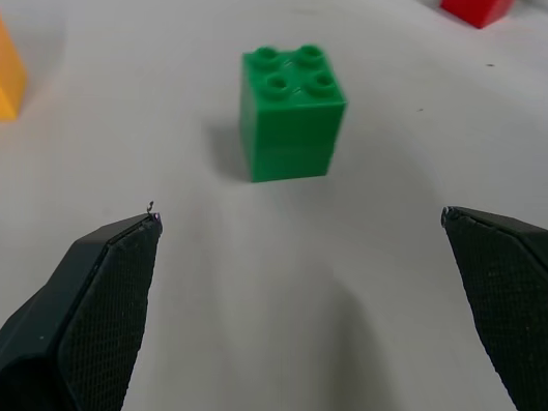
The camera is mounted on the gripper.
**What distance is the spot at pixel (543, 321) from the camera at? Roughly is fine.**
7 centimeters

**How distant is the spot at pixel (543, 321) from the spot at pixel (352, 300)? Roughly is fine.**
7 centimeters

**camera to the spot at pixel (105, 394) longer than camera to the spot at pixel (399, 381)?**
no

**Say how far the spot at pixel (314, 125) is from the spot at pixel (105, 394). Roughly is fine.**
10 centimeters

**Distance from the spot at pixel (326, 305) to the spot at pixel (399, 381)? Roughly is fine.**
3 centimeters

**Which is at less depth: the spot at pixel (326, 305) or the spot at pixel (539, 362)?**
the spot at pixel (539, 362)

**Is it more than 8 centimeters from the camera to the spot at pixel (352, 300)?**
yes

**distance camera the spot at pixel (314, 125)
Roughly is fine.**
14 centimeters

